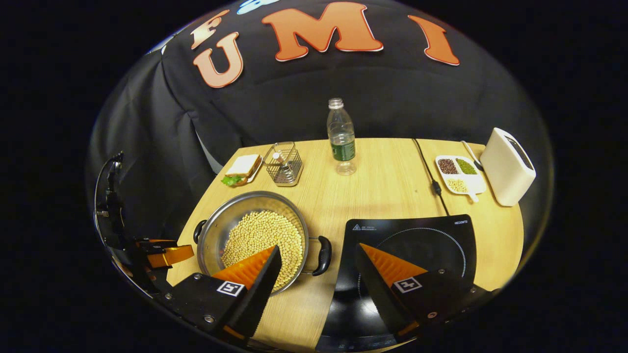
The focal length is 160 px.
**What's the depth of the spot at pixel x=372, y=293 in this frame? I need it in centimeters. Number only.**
8.1

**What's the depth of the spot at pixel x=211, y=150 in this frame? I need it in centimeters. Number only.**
79.6

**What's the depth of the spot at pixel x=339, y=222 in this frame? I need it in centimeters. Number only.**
32.2

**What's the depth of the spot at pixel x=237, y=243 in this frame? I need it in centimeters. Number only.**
29.1

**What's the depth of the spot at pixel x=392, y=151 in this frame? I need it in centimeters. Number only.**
46.2

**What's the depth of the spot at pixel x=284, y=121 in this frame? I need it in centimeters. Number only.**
65.8

